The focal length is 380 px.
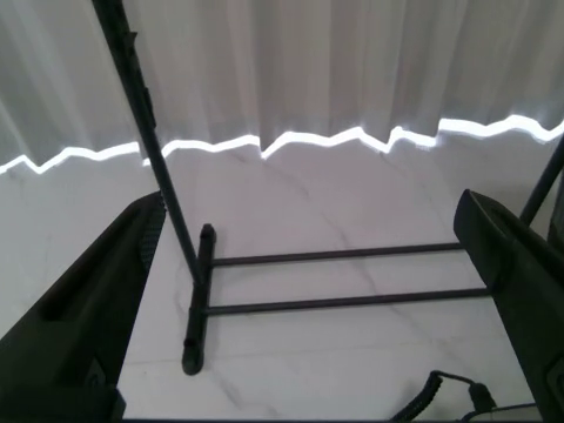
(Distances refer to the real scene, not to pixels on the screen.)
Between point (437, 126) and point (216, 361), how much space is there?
42.10 inches

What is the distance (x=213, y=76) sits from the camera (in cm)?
123.4

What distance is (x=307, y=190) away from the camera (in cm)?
119.3

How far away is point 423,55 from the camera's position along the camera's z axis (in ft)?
3.93

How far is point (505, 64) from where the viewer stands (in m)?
1.23

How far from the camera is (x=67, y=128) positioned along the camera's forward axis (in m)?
1.35

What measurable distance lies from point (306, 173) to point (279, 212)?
0.675 feet

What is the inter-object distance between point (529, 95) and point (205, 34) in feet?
3.72

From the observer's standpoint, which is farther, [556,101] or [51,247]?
[556,101]

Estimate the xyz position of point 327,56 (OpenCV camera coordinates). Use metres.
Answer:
(0.145, -0.486, 1.189)

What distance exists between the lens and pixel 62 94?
1243 millimetres

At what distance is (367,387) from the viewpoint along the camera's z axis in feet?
2.42

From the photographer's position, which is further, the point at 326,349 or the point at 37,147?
the point at 37,147

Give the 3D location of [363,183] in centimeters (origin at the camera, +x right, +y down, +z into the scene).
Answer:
(26.2, -8.8, 120.4)

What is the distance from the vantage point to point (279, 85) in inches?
49.73

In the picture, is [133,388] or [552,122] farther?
[552,122]

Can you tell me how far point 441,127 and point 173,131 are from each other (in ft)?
3.21

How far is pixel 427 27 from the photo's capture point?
3.744 ft

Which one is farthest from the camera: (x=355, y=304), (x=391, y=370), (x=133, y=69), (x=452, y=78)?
(x=452, y=78)

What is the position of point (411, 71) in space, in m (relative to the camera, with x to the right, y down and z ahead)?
(0.425, -0.457, 1.228)

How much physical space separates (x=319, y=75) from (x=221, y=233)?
0.60 m

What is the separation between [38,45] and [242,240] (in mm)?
863

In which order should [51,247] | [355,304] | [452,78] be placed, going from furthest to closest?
[452,78]
[51,247]
[355,304]
